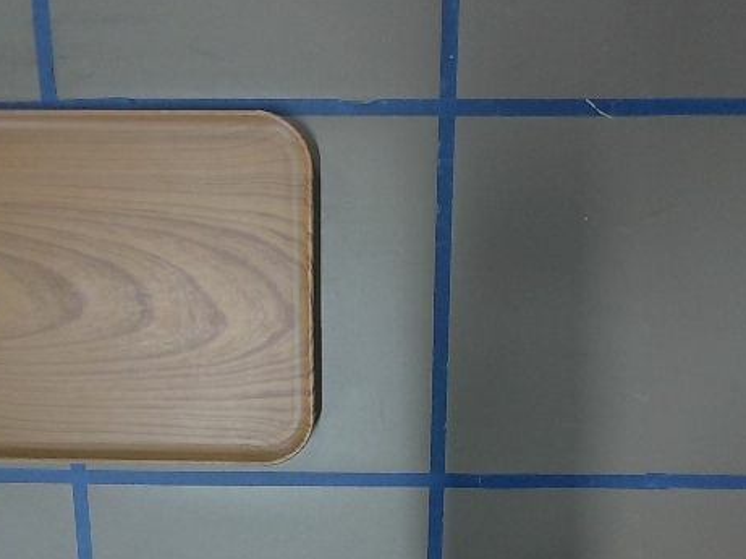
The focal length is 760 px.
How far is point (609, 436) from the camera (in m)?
0.495
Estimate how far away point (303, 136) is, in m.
0.459
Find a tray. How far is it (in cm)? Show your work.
Position in the image: (81, 282)
Endpoints: (82, 112), (82, 457)
Apparent span = 457 - 112 = 345 px
True span: about 22.2 cm
Depth = focal length * true span / apparent span = 760 * 22.2 / 345 = 48.9 cm
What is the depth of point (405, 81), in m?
0.450
